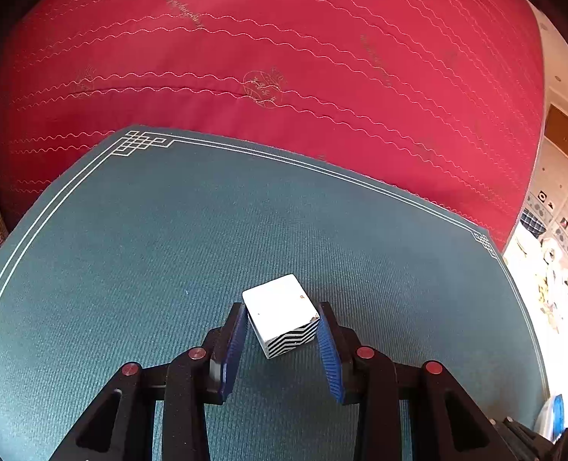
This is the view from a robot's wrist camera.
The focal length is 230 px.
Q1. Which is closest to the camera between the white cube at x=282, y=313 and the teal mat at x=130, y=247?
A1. white cube

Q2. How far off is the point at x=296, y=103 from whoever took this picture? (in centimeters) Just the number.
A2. 32.2

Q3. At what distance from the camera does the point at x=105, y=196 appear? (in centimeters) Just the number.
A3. 17.3

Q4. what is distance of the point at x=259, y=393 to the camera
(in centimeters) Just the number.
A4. 10.5

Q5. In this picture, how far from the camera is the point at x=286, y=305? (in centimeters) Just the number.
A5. 11.1

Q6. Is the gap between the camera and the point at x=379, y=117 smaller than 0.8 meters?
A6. yes

